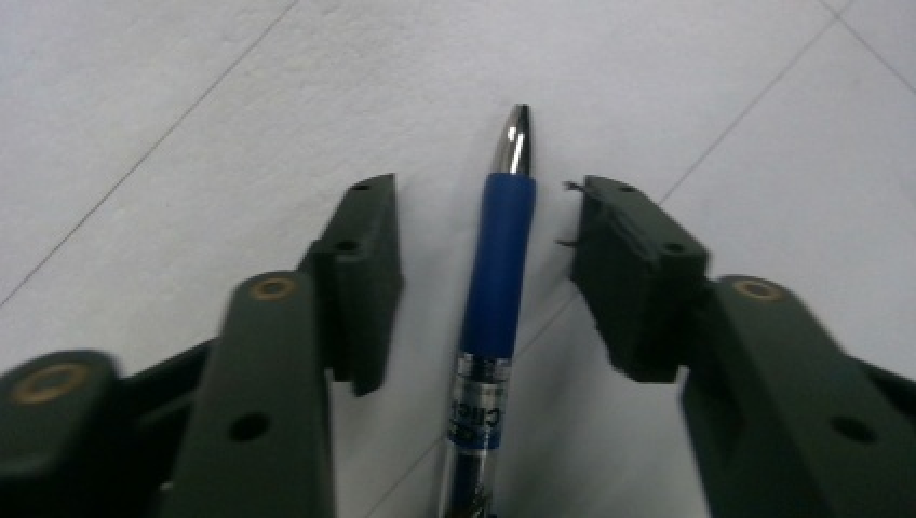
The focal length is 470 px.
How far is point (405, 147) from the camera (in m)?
0.107
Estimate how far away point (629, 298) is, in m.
0.076
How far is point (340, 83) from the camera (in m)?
0.106
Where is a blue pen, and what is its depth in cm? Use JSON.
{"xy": [493, 296], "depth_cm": 9.8}
